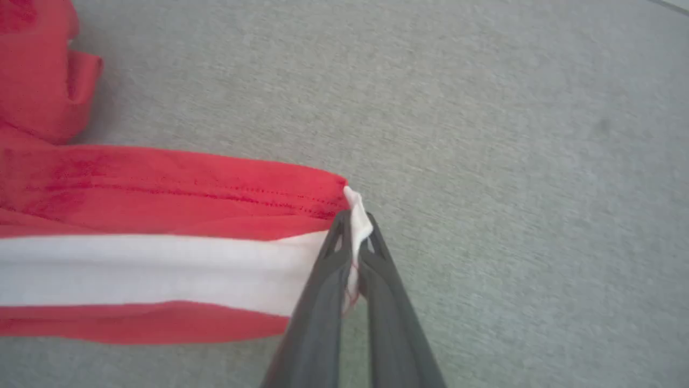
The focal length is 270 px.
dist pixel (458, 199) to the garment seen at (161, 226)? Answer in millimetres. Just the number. 136
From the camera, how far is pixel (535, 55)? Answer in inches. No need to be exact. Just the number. 6
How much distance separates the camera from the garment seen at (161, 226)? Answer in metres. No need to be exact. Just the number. 0.11
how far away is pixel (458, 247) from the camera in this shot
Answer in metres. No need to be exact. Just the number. 0.12
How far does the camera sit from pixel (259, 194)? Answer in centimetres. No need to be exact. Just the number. 12
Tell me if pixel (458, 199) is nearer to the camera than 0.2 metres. Yes.
